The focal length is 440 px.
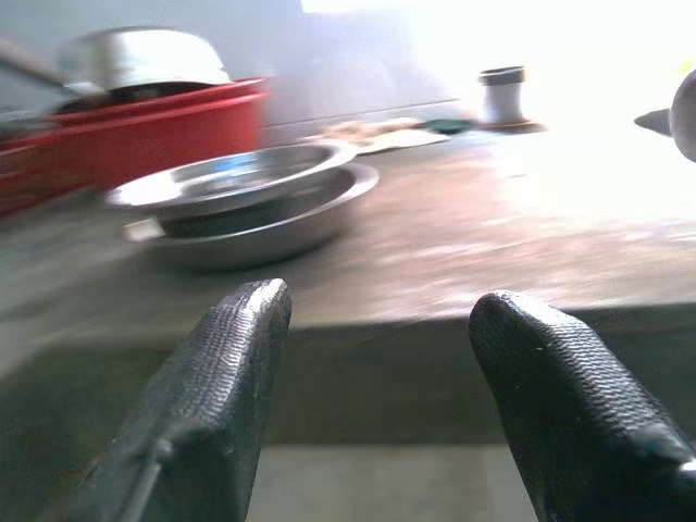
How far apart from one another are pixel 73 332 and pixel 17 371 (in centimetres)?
2.8

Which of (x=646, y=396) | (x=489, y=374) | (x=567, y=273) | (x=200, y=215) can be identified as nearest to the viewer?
(x=646, y=396)

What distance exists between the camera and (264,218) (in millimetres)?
255

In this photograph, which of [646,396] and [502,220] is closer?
[646,396]

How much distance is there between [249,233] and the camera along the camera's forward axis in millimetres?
244

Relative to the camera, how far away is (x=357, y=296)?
21.9 centimetres

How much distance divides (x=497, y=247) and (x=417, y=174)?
0.203m

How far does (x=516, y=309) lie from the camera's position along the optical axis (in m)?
0.085

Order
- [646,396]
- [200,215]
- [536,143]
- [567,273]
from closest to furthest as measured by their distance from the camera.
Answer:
1. [646,396]
2. [567,273]
3. [200,215]
4. [536,143]

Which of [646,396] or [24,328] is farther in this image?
[24,328]

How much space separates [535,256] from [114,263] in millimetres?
284

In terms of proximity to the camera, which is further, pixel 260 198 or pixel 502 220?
pixel 502 220

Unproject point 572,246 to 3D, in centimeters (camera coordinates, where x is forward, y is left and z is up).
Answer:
(23.6, -11.8, 0.6)

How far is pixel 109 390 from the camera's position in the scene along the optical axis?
0.233 m

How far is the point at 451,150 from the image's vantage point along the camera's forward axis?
522 mm

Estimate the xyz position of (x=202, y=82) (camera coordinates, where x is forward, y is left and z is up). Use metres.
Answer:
(0.504, 0.170, 0.199)

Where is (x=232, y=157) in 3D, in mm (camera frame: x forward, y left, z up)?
(368, 99, 83)

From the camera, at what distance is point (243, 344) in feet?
0.227

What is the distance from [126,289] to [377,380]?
16.9cm

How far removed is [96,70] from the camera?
493mm

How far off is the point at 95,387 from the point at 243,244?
10.8 centimetres

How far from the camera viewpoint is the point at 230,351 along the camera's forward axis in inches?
2.63

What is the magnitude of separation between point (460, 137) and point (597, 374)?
1.847 feet
